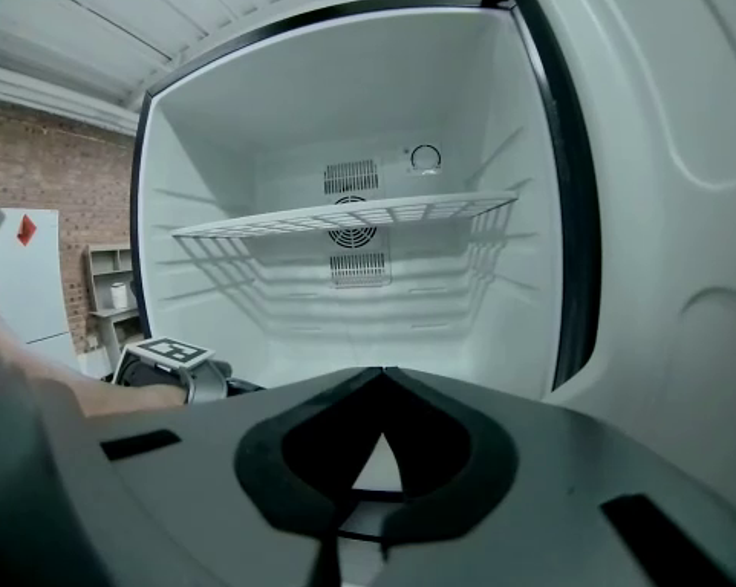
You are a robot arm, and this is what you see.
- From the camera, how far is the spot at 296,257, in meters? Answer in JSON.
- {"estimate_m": 0.378}
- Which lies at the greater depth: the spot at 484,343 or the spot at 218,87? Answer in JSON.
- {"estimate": "spot at 484,343"}
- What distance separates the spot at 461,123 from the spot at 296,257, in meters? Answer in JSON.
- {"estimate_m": 0.321}
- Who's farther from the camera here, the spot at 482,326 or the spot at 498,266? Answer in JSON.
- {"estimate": "spot at 482,326"}
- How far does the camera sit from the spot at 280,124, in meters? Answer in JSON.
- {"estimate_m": 0.247}
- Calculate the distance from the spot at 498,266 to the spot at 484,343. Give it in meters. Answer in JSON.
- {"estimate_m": 0.114}
